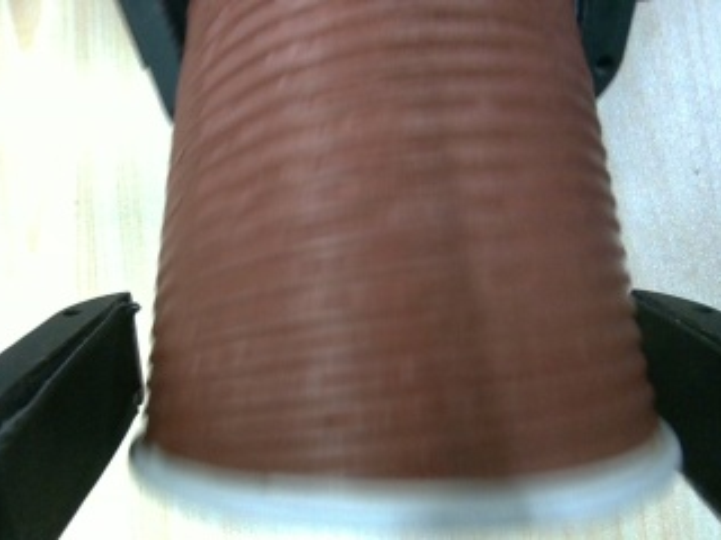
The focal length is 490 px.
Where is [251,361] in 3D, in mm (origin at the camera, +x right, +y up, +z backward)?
(-14, -12, -62)

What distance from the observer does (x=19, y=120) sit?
0.198m

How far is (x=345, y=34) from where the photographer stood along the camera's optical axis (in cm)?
6.4

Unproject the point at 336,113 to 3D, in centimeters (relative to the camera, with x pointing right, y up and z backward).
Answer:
(-0.3, 2.0, -6.3)

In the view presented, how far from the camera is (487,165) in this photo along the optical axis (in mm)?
63

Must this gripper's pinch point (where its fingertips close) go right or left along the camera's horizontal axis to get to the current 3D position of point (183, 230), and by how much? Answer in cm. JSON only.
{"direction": "left", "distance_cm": 3.1}

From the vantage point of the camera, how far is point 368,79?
0.206 feet

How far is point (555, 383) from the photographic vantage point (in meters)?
0.062

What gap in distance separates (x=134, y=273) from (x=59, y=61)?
0.317 feet

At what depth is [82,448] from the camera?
0.068 meters

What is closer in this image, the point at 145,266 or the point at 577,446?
the point at 577,446

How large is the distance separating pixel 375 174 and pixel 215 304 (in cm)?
2.8

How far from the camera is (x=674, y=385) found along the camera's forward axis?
0.074 m

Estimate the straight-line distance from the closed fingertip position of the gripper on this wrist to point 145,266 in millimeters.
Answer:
111

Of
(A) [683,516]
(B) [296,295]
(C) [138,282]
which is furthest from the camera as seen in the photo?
(C) [138,282]

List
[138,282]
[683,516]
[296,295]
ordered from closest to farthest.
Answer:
[296,295] < [683,516] < [138,282]

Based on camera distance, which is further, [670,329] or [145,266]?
[145,266]

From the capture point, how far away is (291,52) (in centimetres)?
6.5

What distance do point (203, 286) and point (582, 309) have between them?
52 mm

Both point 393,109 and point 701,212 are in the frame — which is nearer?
point 393,109

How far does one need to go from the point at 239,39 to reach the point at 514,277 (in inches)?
2.00

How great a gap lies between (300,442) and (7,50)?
23.3 centimetres

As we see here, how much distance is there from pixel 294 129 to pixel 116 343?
0.147 ft

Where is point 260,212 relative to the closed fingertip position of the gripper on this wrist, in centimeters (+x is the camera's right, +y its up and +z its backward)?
(-1.8, 1.5, 4.9)

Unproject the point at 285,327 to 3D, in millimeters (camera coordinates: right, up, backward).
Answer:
(-10, -7, -61)

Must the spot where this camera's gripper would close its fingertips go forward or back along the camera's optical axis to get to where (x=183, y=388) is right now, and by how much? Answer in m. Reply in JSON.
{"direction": "back", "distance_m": 0.044}

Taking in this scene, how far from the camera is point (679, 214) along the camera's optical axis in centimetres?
15.2
